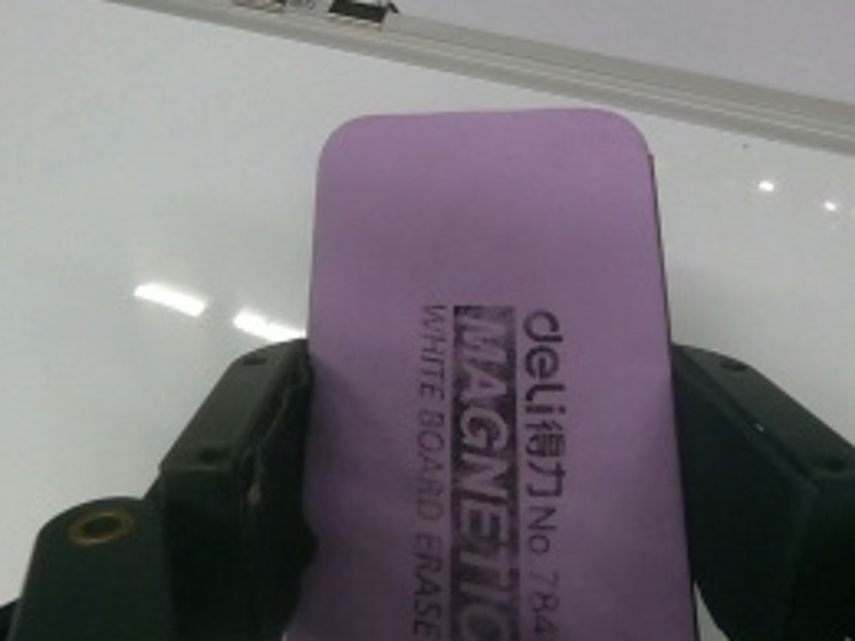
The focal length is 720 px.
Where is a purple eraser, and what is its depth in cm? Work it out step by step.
Location: (494, 626)
Edges: (310, 433), (672, 433)
Size in pixels = 672 - 310 = 362 px
Actual size: about 4.3 cm
Depth = focal length * actual size / size in pixels = 720 * 4.3 / 362 = 8.6 cm
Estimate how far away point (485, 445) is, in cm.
8.4
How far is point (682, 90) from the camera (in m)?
0.205
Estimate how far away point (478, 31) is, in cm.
21.9
